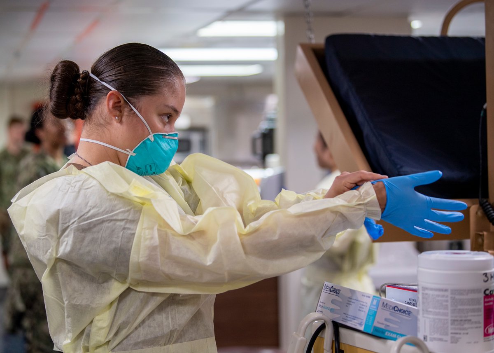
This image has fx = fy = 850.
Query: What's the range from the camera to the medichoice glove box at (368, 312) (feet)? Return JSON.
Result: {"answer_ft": 4.9}
